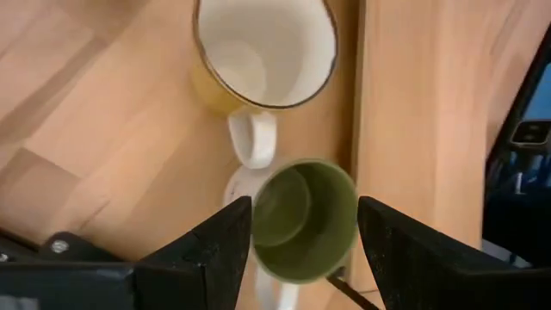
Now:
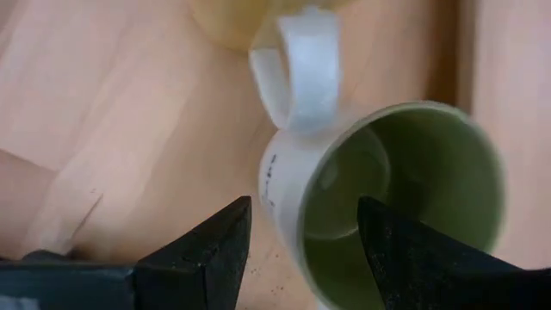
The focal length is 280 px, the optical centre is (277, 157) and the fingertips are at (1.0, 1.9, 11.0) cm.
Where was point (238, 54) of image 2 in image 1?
[219, 116]
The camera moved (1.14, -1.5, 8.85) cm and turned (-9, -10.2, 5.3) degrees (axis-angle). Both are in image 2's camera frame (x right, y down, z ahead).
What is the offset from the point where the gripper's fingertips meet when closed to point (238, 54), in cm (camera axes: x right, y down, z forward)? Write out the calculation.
Match in image 1: (219, 116)
Lens distortion: small
Without the rotation = (219, 116) rotated by (9, 10.2, -5.3) degrees = (263, 74)
Disparity in x = 263 - 238 = 25 px
Pixels from centre = 263 - 277 = -14 px
Depth = (focal length · move right - pixels from centre · move ahead) / disparity = (280 · 1.14 - (-14) · 8.85) / 25 = (319.2 - (-123.9)) / 25 = 443.1 / 25 = 17.7 cm
Right of the camera = (x - centre x) · depth / focal length = (238 - 277) · 17.7 / 280 = -2.5 cm
Down from the camera = (y - centre y) · depth / focal length = (54 - 157) · 17.7 / 280 = -6.5 cm
From the fingertips = (right, down, depth) - fingertips = (-2.5, -6.5, 17.7) - (1.0, 1.9, 11.0) = (-3.5, -8.4, 6.7) cm
Between the fingers? no
